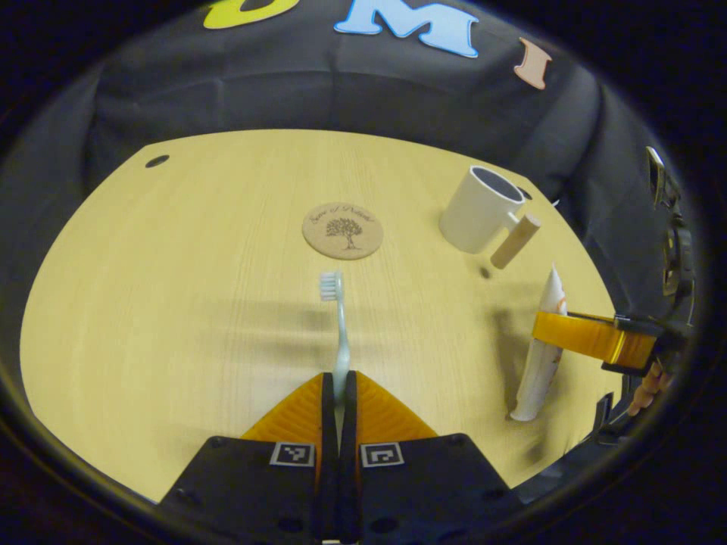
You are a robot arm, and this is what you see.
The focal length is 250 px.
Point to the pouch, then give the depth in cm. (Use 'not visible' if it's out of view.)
not visible
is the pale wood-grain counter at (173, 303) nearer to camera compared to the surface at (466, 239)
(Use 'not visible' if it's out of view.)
yes
